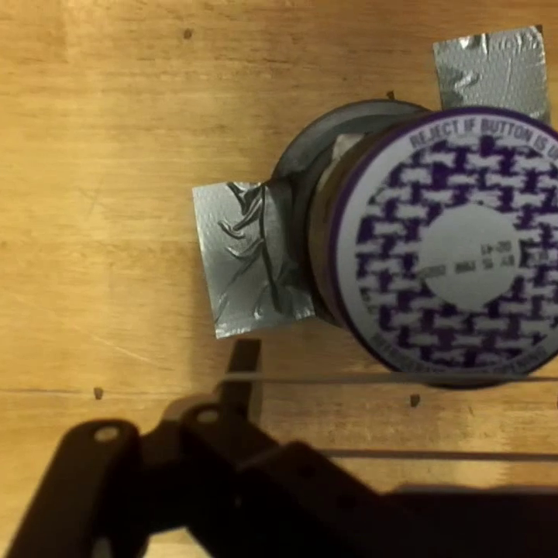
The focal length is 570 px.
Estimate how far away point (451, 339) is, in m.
0.141
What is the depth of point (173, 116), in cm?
25.3
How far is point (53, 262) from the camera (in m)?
0.265
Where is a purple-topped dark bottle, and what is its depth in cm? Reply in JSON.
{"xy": [460, 231], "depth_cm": 13.5}
